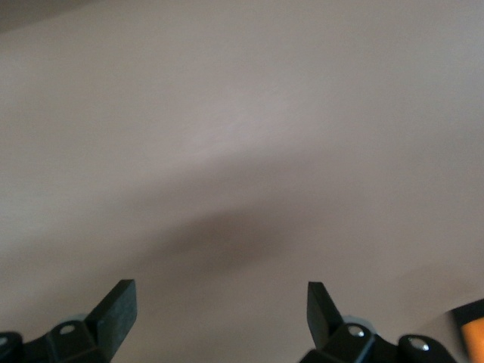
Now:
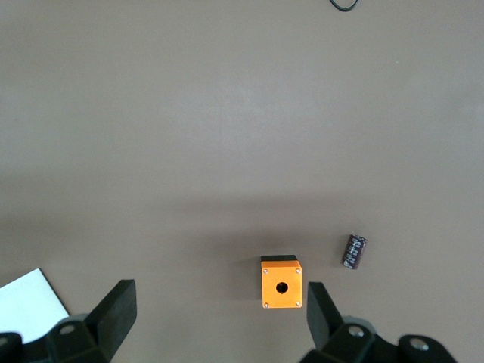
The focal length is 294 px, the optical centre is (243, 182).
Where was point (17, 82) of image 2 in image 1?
[49, 185]
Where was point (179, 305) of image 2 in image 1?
out of view
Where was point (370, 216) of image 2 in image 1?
out of view
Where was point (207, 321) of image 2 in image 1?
out of view
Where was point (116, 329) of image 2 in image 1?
on the gripper
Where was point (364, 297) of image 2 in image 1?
out of view
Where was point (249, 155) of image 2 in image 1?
[401, 186]
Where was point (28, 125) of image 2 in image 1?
[82, 241]
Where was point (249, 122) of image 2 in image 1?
[391, 142]
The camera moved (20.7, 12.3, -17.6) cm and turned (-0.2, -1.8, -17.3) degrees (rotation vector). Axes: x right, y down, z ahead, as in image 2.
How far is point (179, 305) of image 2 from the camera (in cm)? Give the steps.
Match in image 1: out of view, so can't triangulate
Depth by eye ~ 60.8 cm
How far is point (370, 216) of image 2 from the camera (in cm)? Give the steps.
Match in image 1: out of view, so can't triangulate
Depth by eye ~ 57.7 cm
